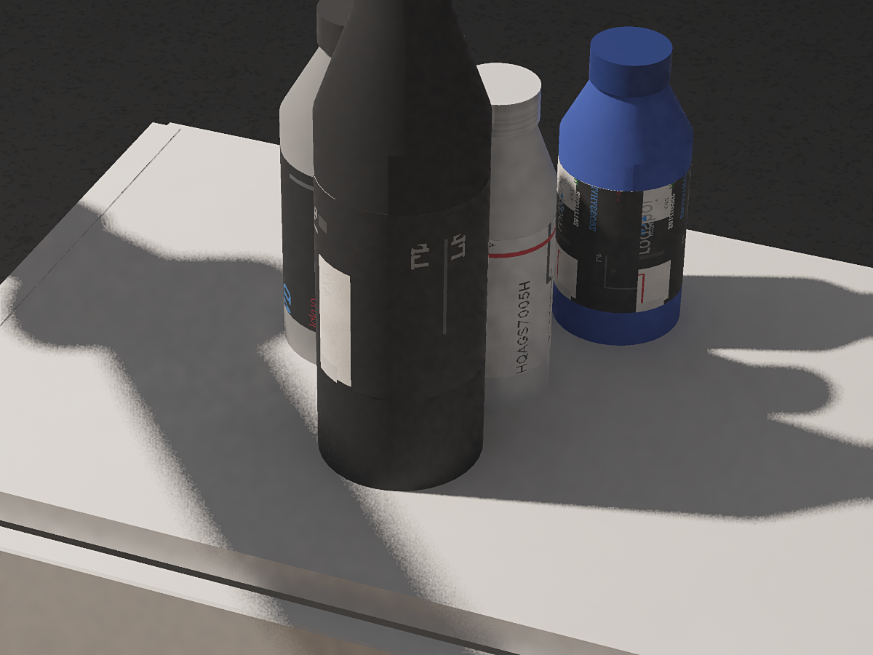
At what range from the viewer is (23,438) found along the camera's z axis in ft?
3.197

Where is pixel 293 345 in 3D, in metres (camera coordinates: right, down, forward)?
(-0.054, 0.007, 1.021)

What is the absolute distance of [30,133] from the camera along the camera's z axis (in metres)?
3.347

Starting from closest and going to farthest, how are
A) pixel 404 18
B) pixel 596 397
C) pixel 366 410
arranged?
pixel 404 18 → pixel 366 410 → pixel 596 397

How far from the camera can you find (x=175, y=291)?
41.53 inches

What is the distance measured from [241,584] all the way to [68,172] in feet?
7.136

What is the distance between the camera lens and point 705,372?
1013 mm

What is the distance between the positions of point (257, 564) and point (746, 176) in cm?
241.5

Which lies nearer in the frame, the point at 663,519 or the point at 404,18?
the point at 404,18

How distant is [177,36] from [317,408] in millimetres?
2644

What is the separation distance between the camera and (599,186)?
0.990 m

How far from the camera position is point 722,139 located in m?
3.355

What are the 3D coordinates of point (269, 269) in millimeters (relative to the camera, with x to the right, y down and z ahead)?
(-66, -23, 1068)

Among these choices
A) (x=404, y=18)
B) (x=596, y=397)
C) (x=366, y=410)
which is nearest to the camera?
(x=404, y=18)

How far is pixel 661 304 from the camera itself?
1023 millimetres

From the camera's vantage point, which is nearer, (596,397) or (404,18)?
(404,18)

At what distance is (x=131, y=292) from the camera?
1.054 m

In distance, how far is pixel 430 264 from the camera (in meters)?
0.899

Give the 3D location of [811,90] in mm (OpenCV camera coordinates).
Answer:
(482, -305, 3460)

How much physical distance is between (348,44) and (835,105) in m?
2.617

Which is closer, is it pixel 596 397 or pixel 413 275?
pixel 413 275

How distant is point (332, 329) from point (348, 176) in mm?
65

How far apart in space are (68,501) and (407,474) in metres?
0.119
